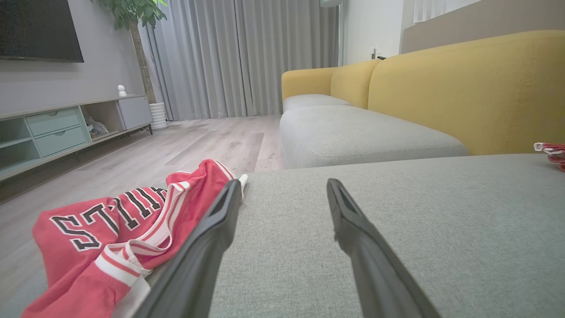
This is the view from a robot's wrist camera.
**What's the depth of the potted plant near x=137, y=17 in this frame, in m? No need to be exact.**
2.6 metres.

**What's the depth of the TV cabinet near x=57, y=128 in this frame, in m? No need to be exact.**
1.5 metres.

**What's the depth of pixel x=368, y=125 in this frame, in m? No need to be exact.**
0.9 metres.

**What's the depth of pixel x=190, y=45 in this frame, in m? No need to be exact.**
3.4 metres.

